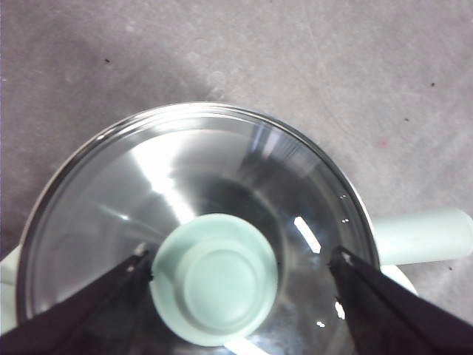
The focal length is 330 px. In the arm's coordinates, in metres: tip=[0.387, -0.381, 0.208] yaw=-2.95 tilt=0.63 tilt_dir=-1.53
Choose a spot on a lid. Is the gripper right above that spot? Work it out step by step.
Lid: at (185, 170)
Going straight down, the gripper lands at: (244, 258)
Gap right in the image ~ -0.025 m
Gap up in the image ~ 0.040 m
Image right, in the arm's axes = (cos(yaw), sin(yaw)) = (cos(-2.95), sin(-2.95)) = (-0.982, -0.190)
Image up, in the arm's axes = (-sin(yaw), cos(yaw)) = (0.190, -0.982)
Move = gap right * image right + gap up * image up = -0.025 * (-0.982, -0.190) + 0.040 * (0.190, -0.982) = (0.032, -0.035) m
New position = tip + move = (0.387, -0.381) + (0.032, -0.035) = (0.419, -0.416) m
Distance to move = sqrt(0.032**2 + (-0.035)**2) = 0.047 m
Lined up (within 0.02 m)? 0.047 >= 0.02, so no
